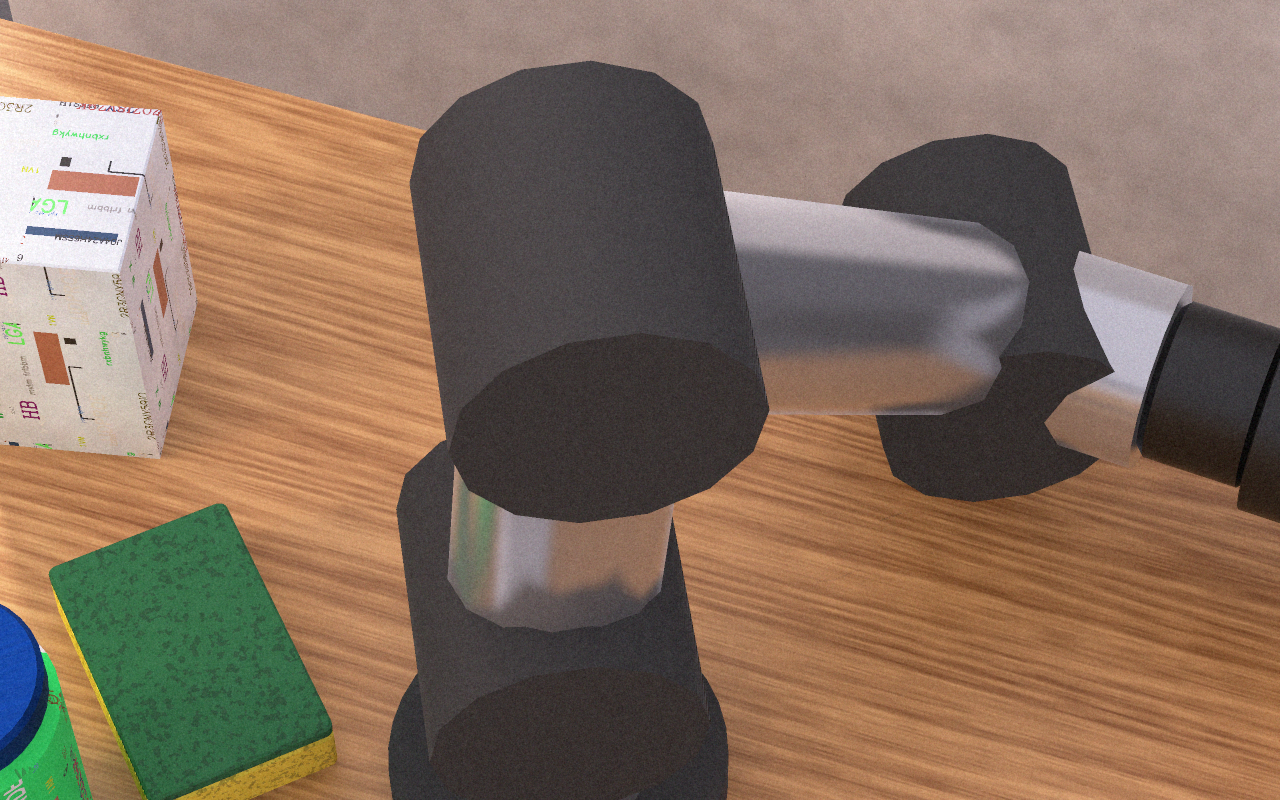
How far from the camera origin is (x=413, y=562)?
1.161 meters

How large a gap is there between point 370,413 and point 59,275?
15.7cm

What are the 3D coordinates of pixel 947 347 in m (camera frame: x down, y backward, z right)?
(-0.018, -1.177, 0.104)

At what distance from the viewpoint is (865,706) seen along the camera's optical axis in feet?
4.221

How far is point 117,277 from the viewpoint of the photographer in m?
1.258

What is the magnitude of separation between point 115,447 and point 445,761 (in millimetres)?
275

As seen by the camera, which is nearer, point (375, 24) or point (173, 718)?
point (173, 718)

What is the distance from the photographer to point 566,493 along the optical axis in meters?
1.018

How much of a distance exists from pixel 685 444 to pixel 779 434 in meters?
0.354

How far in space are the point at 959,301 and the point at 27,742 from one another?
1.132 ft

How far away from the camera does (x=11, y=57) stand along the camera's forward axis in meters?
1.475

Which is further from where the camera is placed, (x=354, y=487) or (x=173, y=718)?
(x=354, y=487)

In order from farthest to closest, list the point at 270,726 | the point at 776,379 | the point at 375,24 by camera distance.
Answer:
the point at 375,24, the point at 270,726, the point at 776,379

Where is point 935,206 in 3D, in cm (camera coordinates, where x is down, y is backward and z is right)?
(-7.0, -126.1, 10.8)

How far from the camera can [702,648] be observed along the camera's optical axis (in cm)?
130.2

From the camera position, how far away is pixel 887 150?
68.03 inches

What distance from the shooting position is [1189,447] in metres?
1.244
